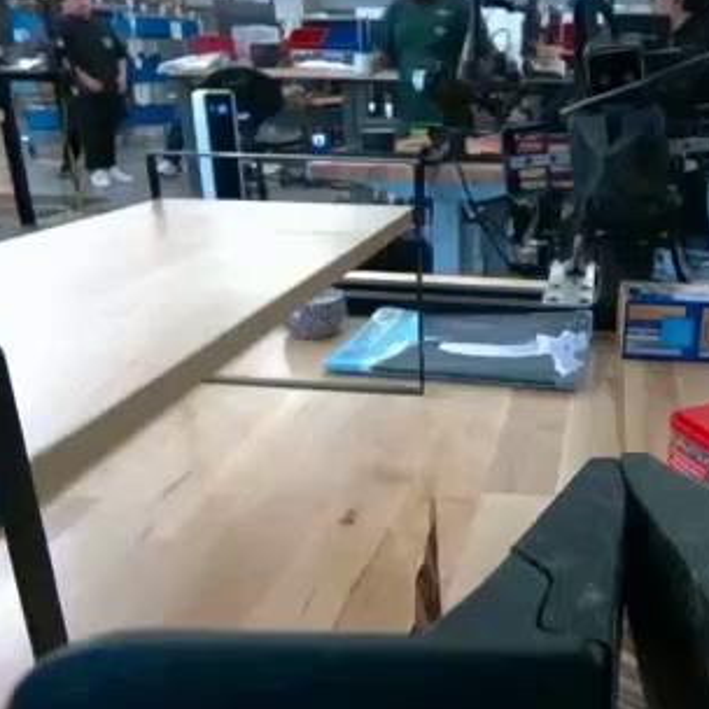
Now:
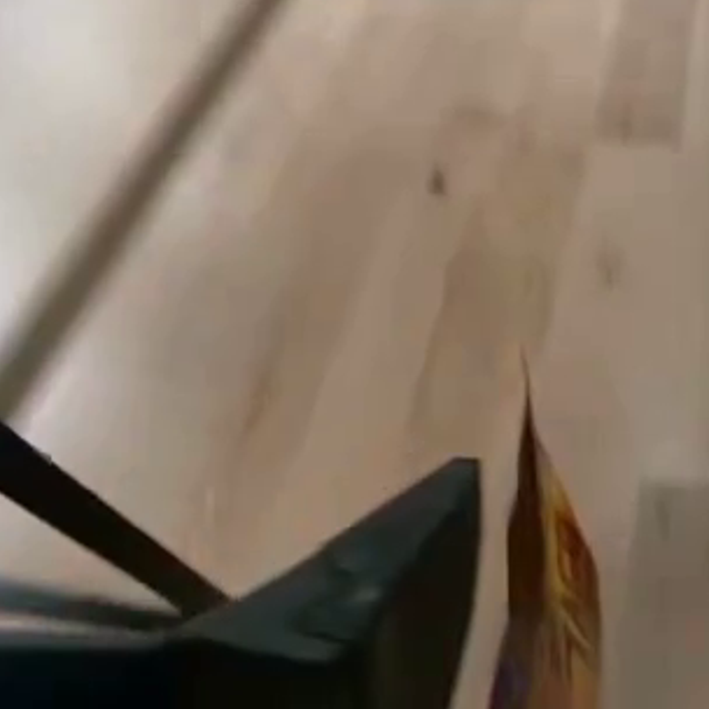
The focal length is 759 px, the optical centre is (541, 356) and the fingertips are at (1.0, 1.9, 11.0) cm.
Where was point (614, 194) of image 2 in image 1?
[499, 524]
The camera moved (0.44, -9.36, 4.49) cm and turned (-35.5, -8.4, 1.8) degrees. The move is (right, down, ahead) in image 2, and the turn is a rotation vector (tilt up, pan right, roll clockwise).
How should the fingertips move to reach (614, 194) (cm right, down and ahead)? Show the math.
Match in image 1: (499, 524)
Lens distortion: small
With the camera's turn undone = (499, 524) rotated by (35.5, 8.4, -1.8) degrees = (613, 32)
Shift in y = 32 - 194 = -162 px
Pixels from centre = 32 - 356 = -324 px
Depth = (focal length * move down - pixels from centre * move ahead) / shift = (759 * (-9.36) - (-324) * 4.49) / (-162) = (-7104.24 - (-1454.76)) / (-162) = -5649.48 / (-162) = 34.9 cm
Right of the camera = (x - centre x) * depth / focal length = (614 - 541) * 34.9 / 759 = 3.4 cm
Down from the camera = (y - centre y) * depth / focal length = (194 - 356) * 34.9 / 759 = -7.4 cm
Offset = (right, down, depth) - fingertips = (3.4, -7.4, 34.9) - (1.0, 1.9, 11.0) = (2.4, -9.3, 23.9) cm
Between the fingers? no
